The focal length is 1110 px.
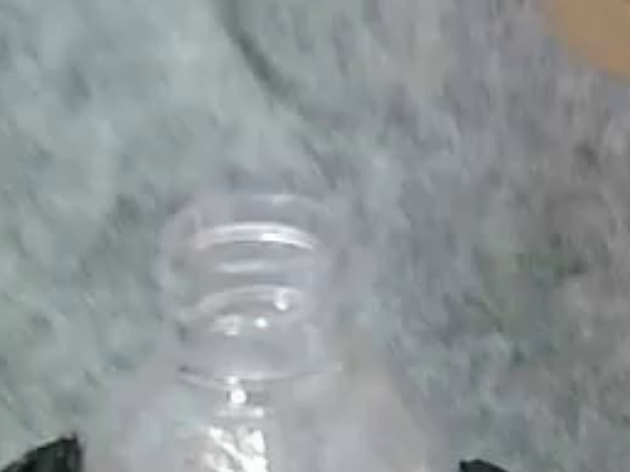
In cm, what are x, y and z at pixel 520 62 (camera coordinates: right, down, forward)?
(3.8, -3.2, 20.8)

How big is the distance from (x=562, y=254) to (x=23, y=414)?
0.361ft

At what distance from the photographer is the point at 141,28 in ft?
0.66

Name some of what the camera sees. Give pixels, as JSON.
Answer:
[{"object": "uncapped bottle", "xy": [254, 360]}]

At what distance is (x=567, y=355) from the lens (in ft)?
0.73

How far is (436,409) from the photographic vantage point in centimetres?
22.2

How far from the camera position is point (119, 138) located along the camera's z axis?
0.20 metres

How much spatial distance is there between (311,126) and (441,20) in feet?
0.10

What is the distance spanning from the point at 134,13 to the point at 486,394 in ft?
0.33

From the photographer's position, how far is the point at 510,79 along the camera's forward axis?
209 mm

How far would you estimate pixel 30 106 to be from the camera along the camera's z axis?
202mm

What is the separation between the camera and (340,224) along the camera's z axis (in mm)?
212

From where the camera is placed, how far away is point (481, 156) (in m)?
0.21

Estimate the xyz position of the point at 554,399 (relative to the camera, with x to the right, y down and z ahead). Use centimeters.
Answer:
(4.8, 3.3, 22.4)
